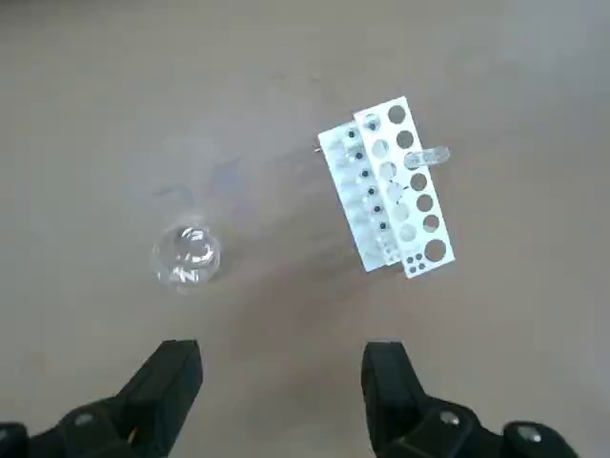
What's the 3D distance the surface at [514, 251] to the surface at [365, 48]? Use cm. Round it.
approx 40 cm

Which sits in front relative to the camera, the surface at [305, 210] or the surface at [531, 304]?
That would be the surface at [305, 210].

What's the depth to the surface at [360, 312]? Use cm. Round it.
It's roughly 57 cm from the lens.

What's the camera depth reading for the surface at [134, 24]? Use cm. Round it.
Maybe 48 cm.

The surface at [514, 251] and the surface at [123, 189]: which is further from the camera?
The surface at [514, 251] is more distant.

